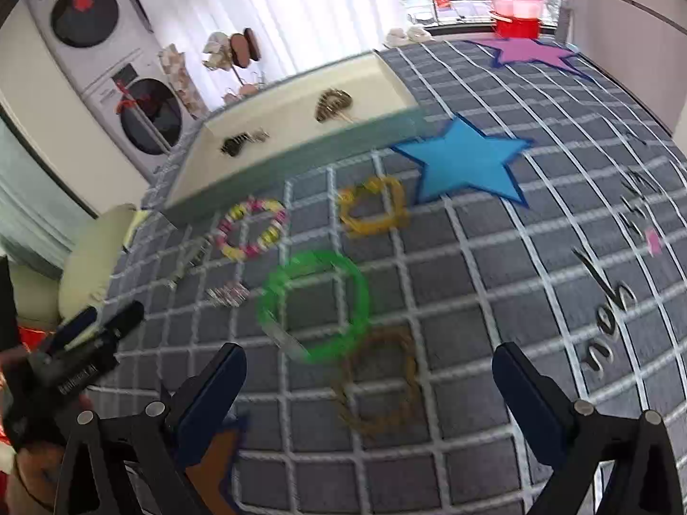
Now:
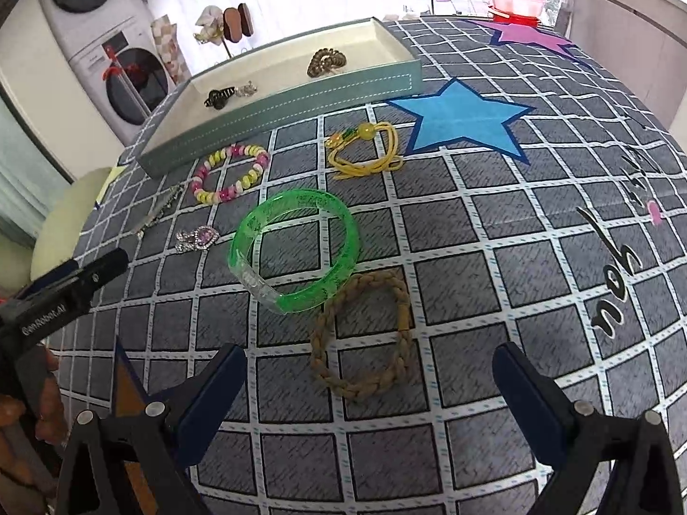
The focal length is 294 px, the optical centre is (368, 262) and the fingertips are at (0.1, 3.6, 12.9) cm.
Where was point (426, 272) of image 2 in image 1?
[429, 325]
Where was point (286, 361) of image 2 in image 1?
[313, 403]
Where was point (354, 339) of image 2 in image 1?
[370, 385]
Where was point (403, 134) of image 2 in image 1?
[409, 186]
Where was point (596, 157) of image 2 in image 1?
[596, 189]
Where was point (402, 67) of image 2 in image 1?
[405, 114]
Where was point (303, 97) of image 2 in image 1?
[314, 148]
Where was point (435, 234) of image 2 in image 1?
[438, 289]
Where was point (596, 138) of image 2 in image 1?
[596, 165]
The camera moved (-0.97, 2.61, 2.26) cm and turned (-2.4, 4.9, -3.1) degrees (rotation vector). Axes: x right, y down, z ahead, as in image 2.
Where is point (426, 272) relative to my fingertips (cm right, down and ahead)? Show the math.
Match in image 1: (429, 325)
Lens distortion: small
With the camera's turn undone = (429, 325) rotated by (2.4, -4.9, 3.1) degrees = (400, 314)
Shift in y = 314 − 272 = 42 px
Pixels from centre = 314 − 262 = 52 px
Depth = (focal length × move down − pixels from centre × move ahead) / shift = (294 × 2.61 − 52 × 2.26) / 42 = (767.34 − 117.52) / 42 = 649.82 / 42 = 15.5 cm
Right of the camera = (x − centre x) × depth / focal length = (426 − 368) × 15.5 / 294 = 3.1 cm
Down from the camera = (y − centre y) × depth / focal length = (272 − 262) × 15.5 / 294 = 0.5 cm
From the fingertips = (right, down, depth) − fingertips = (3.1, 0.5, 15.5) − (0.1, 3.6, 12.9) = (3.0, -3.1, 2.6) cm
Between the fingers? no
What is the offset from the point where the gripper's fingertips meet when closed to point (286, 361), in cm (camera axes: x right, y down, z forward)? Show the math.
Match in image 1: (313, 403)
Lens distortion: too large to triangulate
Depth ≈ 13.3 cm
Right of the camera ≈ -4.0 cm
Down from the camera ≈ 4.8 cm
From the fingertips = (right, down, depth) − fingertips = (-4.0, 4.8, 13.3) − (0.1, 3.6, 12.9) = (-4.1, 1.2, 0.4) cm
Between the fingers? maybe
